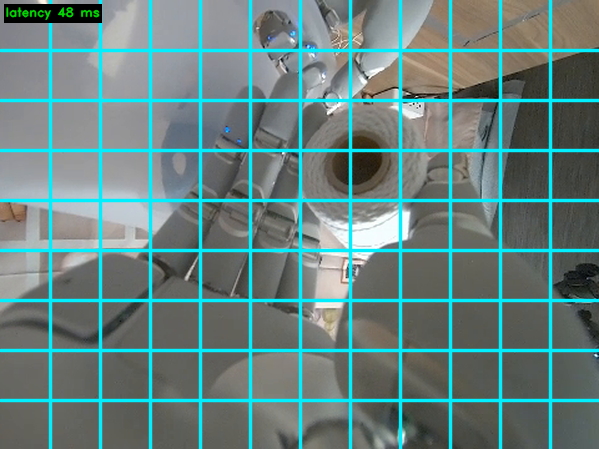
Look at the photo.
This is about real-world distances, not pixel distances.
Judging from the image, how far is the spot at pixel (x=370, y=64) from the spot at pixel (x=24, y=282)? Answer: Approximately 59.8 centimetres.
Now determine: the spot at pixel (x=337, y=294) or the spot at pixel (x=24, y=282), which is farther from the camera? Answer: The spot at pixel (x=337, y=294).
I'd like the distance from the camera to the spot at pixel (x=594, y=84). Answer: Approximately 158.0 centimetres.
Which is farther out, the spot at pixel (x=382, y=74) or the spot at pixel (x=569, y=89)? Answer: The spot at pixel (x=569, y=89).
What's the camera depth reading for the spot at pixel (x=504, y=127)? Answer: Approximately 172.7 centimetres.
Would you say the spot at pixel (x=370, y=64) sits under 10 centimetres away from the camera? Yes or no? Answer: No.
